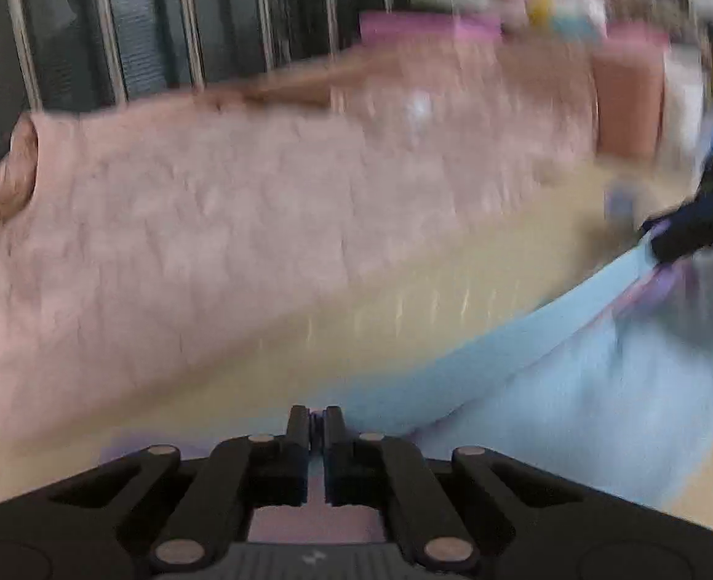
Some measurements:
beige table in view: Yes.
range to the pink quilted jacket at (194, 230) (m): 0.359
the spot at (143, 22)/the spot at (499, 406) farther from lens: spot at (143, 22)
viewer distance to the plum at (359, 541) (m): No plum in this image.
